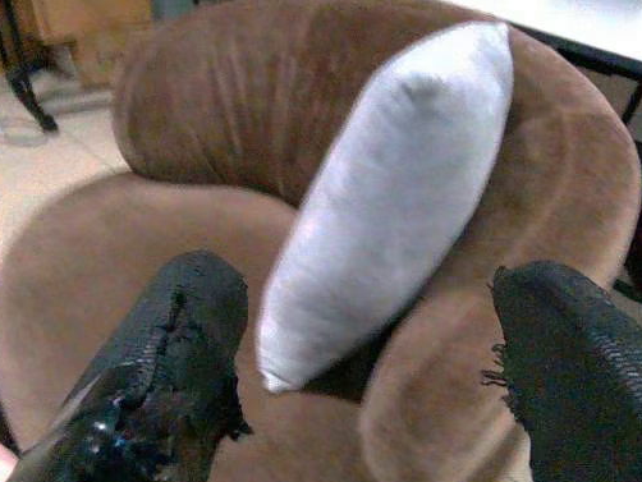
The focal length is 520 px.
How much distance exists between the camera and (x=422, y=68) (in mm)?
375

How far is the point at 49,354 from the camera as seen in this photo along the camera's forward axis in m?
0.61

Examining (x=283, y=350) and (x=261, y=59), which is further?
(x=261, y=59)

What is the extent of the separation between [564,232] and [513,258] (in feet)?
0.18

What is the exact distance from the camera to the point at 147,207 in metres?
0.85

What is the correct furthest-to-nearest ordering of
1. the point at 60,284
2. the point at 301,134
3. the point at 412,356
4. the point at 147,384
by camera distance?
the point at 301,134
the point at 60,284
the point at 412,356
the point at 147,384

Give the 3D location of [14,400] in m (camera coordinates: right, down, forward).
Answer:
(-0.343, 0.179, 0.587)

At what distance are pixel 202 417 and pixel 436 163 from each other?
0.36m

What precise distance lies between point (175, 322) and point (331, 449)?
0.54m

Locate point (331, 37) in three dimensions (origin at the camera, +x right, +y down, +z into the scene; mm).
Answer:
(18, -329, 829)

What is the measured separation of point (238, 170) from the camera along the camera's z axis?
944 mm

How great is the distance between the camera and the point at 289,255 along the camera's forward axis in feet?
1.79

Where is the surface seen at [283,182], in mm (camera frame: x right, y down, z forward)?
(-67, -105, 928)

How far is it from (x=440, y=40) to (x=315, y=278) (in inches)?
9.79

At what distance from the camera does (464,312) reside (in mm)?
453

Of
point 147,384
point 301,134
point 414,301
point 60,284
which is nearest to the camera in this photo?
point 147,384

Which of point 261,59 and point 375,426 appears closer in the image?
point 375,426

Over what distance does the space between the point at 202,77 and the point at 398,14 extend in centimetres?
33.8

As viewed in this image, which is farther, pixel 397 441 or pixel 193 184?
pixel 193 184

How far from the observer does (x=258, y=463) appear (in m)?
0.54

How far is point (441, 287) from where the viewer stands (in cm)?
49.0

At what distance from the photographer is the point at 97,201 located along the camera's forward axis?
0.86m

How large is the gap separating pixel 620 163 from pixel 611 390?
0.55 m
